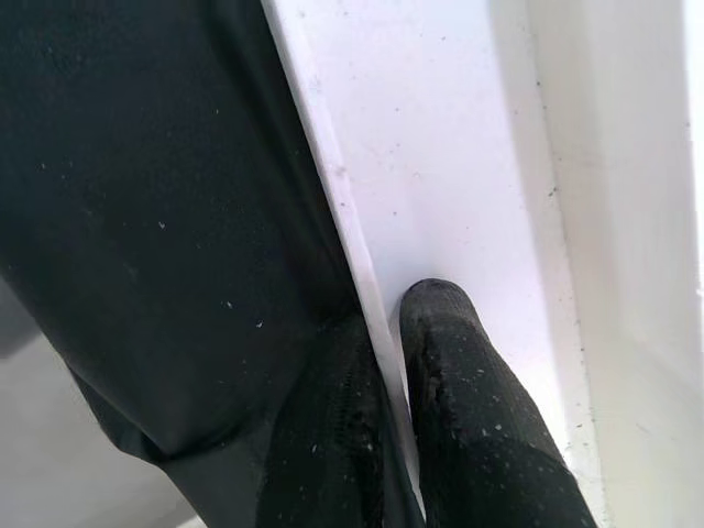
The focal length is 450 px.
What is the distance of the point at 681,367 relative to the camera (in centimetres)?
9.3

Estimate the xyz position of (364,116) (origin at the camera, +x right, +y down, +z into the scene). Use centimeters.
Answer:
(0.3, -3.0, 9.4)

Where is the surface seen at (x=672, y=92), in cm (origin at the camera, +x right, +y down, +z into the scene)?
(5.4, -2.8, 7.5)

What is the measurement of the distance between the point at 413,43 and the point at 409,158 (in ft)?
0.08

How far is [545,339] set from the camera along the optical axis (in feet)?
0.39

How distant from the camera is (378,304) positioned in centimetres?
7.7

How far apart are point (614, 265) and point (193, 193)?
96 millimetres

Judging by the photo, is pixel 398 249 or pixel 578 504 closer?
pixel 578 504

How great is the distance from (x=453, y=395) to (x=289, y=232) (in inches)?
2.11

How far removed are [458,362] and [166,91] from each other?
0.07 meters

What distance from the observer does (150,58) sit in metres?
0.08

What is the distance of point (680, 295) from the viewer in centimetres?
8.7

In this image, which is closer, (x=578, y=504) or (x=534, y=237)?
(x=578, y=504)

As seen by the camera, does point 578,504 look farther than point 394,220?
No

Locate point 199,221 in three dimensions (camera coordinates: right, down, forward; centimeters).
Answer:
(-3.1, -0.8, 9.2)

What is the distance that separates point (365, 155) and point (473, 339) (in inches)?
1.82

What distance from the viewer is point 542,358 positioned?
0.12 m

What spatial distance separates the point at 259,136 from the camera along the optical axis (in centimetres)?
9.4

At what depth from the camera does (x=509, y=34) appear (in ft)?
0.33

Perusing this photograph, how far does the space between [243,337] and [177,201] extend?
0.111ft

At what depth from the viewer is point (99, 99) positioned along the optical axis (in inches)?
3.31
